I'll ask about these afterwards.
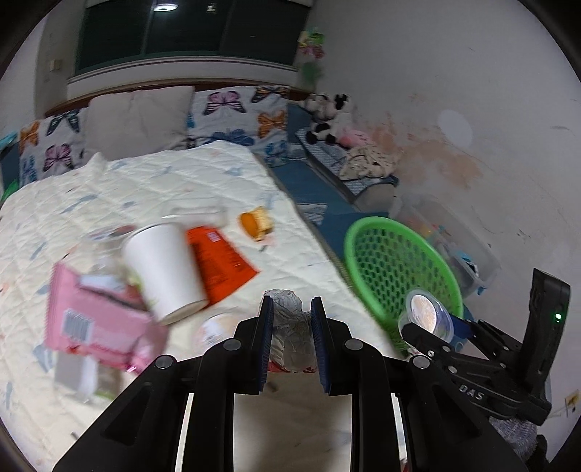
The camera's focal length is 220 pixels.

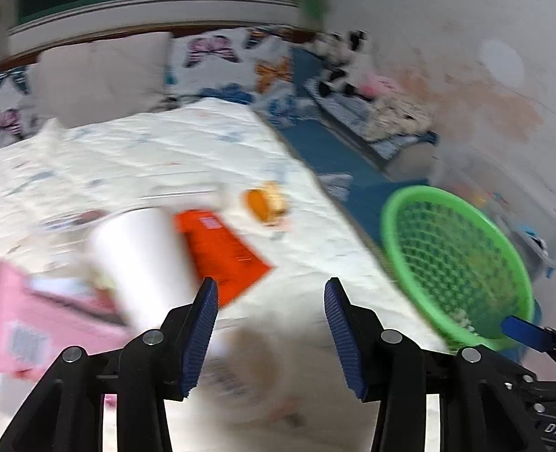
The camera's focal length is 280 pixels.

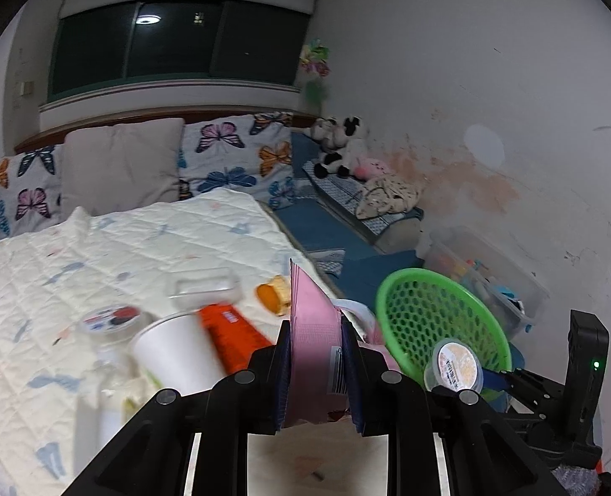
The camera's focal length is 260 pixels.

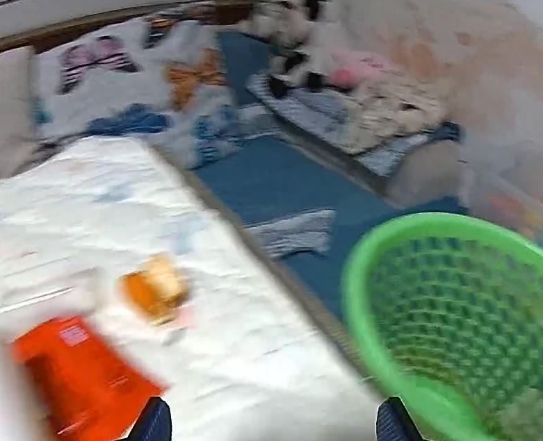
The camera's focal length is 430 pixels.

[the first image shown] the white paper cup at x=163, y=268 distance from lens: 174 mm
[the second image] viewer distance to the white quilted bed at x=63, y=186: 300 mm
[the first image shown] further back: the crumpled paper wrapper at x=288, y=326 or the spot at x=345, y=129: The spot at x=345, y=129
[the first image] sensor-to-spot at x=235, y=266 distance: 254 mm
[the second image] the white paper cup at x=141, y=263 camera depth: 168 mm
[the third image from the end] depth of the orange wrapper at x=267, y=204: 292 mm
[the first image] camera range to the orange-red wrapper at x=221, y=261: 251 mm
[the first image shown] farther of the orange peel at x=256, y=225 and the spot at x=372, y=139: The spot at x=372, y=139
